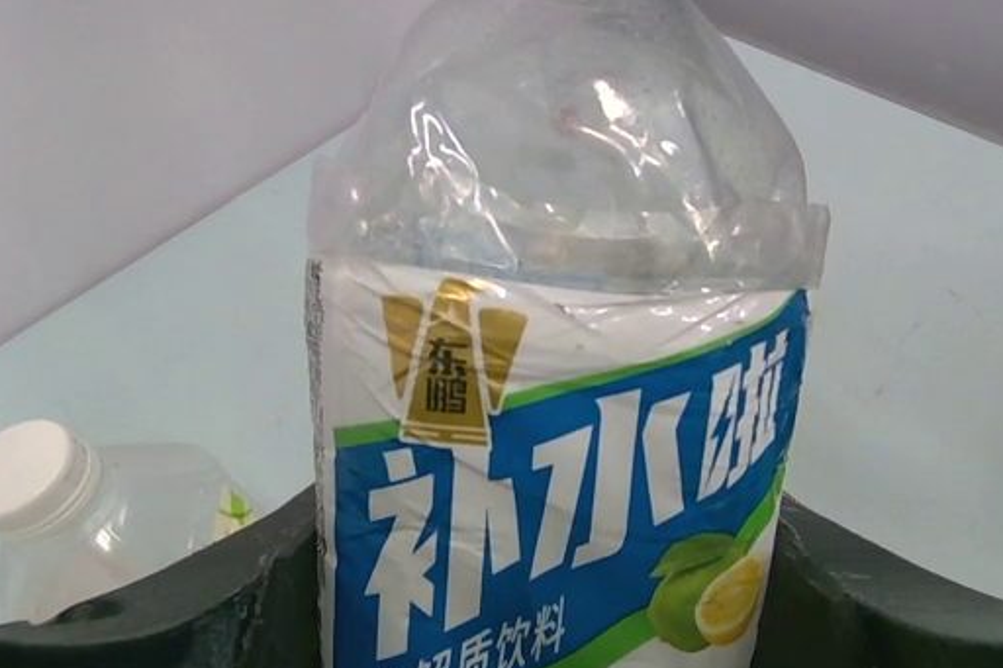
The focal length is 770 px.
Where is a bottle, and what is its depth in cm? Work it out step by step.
Pixel: (569, 239)
Edge pixels: (312, 368), (802, 368)
Span in pixels = 802 - 312 = 490 px
Real span: about 5.7 cm
Distance = focal length * real span / span in pixels = 770 * 5.7 / 490 = 9.0 cm
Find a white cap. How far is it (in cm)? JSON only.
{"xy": [32, 477], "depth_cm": 25.4}
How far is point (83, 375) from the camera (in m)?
0.588
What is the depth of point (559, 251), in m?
0.083
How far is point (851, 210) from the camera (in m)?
0.590
